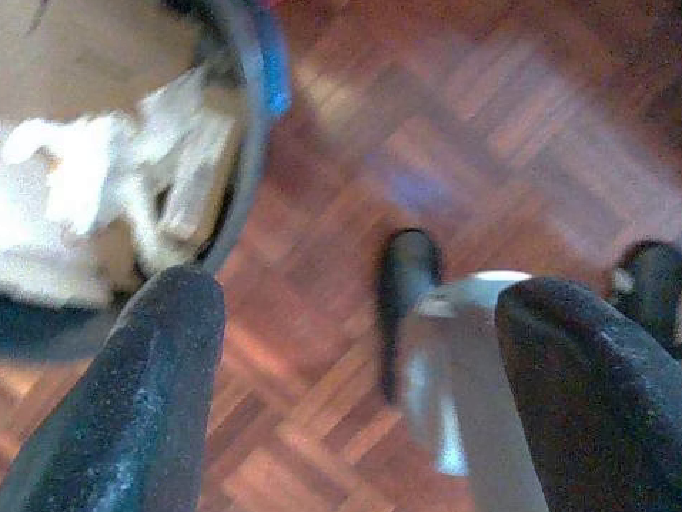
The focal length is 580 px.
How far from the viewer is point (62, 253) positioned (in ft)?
1.414

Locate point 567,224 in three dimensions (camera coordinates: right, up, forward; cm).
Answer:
(24.1, 3.4, 62.1)

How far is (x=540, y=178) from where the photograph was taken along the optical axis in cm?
61.4

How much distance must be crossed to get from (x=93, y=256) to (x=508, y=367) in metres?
0.413

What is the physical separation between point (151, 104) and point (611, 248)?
1.603 feet

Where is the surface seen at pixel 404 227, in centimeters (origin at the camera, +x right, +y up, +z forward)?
(6.7, 3.1, 62.6)

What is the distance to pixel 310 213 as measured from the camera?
626 mm

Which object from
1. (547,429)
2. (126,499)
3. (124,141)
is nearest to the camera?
(126,499)

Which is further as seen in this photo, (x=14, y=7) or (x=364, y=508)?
(x=364, y=508)

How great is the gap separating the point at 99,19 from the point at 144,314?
37.0 centimetres

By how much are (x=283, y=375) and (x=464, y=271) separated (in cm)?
23.5

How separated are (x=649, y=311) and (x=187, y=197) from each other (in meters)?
0.500

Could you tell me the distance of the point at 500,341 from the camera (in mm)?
104

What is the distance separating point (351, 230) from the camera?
62.9cm

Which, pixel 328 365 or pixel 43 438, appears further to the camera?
pixel 328 365

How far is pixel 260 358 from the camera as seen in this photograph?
0.651 m

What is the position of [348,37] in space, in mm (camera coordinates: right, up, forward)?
(7, 227, 599)

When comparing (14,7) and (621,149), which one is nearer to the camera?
(14,7)

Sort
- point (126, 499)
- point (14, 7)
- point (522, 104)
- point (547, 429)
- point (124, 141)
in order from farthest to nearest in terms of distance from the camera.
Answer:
point (522, 104)
point (124, 141)
point (14, 7)
point (547, 429)
point (126, 499)

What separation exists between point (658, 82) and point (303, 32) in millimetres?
370

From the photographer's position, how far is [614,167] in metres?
0.614

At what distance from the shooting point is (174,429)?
6.5 cm

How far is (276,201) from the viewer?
626 millimetres
